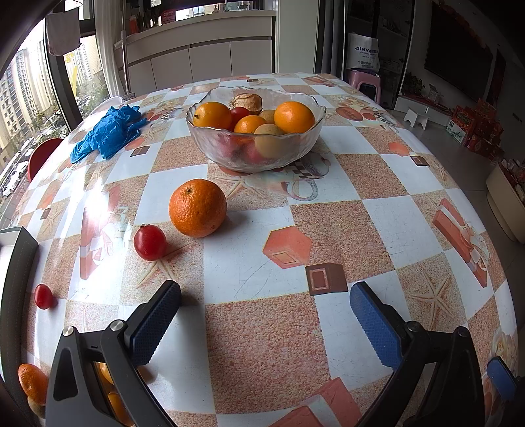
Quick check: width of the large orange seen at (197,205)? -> Around 37 millimeters
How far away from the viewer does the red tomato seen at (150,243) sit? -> Around 112 millimeters
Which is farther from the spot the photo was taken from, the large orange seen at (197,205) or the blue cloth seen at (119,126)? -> The blue cloth
